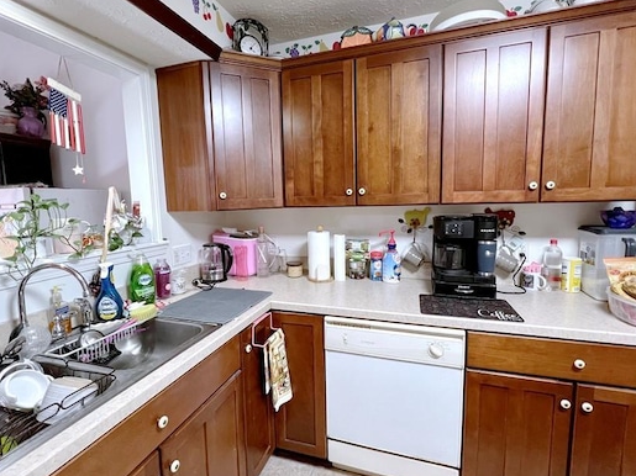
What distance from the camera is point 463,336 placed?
4.23 ft

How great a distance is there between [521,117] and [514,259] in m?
0.75

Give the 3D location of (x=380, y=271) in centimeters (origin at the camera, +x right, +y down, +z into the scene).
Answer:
(37, 20, 184)

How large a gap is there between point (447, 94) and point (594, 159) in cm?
68

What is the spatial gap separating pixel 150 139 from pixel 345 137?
1056mm

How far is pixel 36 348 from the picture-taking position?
1.02 meters

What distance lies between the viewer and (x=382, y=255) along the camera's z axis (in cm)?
185

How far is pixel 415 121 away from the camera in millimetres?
1532

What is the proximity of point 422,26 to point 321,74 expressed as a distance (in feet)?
2.26

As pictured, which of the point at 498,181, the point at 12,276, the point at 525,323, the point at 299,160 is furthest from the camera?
the point at 299,160

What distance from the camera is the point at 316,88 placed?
5.41 ft

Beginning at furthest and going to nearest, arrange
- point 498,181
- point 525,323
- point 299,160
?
1. point 299,160
2. point 498,181
3. point 525,323

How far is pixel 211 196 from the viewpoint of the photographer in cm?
166

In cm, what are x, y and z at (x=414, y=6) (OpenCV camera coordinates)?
(52, -126, 168)

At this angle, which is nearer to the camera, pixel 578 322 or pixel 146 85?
pixel 578 322

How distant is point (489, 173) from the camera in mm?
1477

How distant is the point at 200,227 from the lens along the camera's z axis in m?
1.99

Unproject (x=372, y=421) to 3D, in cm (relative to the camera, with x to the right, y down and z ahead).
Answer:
(25, 86, 146)

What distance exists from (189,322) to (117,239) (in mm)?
574

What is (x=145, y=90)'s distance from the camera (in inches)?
63.1

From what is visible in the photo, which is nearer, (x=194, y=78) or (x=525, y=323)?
(x=525, y=323)

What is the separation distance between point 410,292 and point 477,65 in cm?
113

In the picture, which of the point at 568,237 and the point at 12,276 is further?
the point at 568,237
